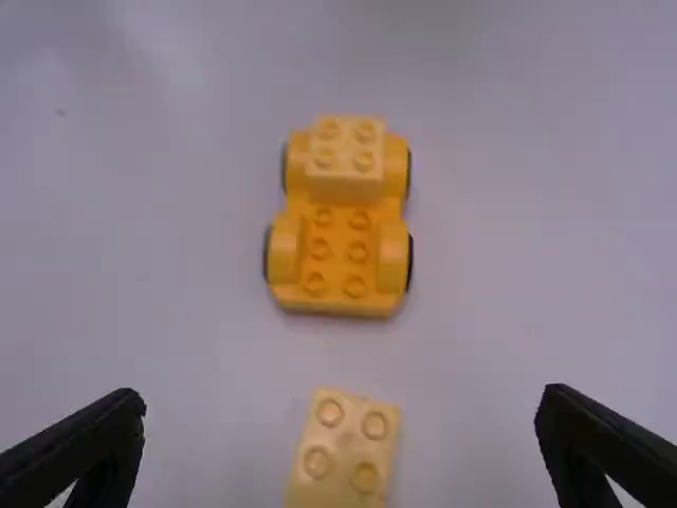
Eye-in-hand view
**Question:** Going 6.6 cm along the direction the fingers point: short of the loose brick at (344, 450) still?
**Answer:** no

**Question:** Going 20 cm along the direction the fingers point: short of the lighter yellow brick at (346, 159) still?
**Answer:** no

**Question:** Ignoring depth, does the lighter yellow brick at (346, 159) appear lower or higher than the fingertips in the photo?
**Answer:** higher

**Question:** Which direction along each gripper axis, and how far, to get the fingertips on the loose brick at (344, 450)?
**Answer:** right by 0.1 cm; down by 4.7 cm; forward by 2.8 cm

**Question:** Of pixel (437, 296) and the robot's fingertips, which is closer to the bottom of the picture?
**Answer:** the robot's fingertips

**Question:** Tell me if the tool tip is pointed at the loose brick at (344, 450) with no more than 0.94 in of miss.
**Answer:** no

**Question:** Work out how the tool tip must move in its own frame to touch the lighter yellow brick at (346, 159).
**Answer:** right by 0.2 cm; up by 3.4 cm; forward by 10.8 cm

